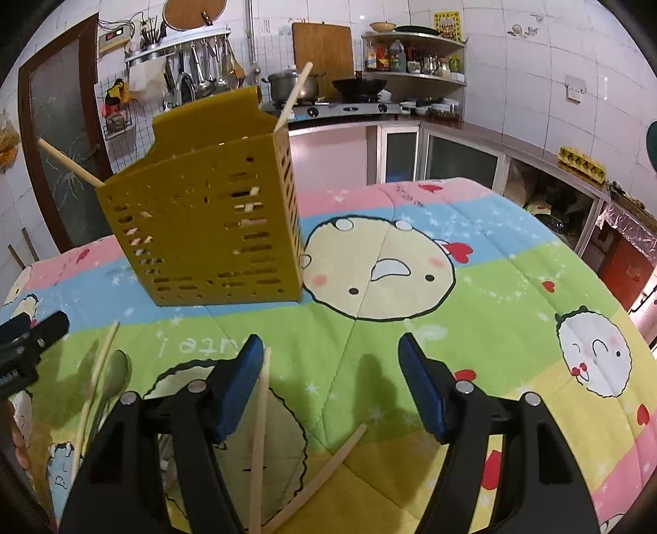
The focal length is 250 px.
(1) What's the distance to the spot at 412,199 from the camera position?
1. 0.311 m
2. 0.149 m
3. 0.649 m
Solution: 1
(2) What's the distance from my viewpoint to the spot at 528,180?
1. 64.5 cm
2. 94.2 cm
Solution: 2
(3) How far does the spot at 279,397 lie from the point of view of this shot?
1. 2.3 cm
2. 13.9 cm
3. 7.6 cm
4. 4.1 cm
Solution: 2
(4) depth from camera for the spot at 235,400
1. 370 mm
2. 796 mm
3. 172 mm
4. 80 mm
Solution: 4
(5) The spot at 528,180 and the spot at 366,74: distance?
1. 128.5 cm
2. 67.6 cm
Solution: 1
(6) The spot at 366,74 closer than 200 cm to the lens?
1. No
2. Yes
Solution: 2
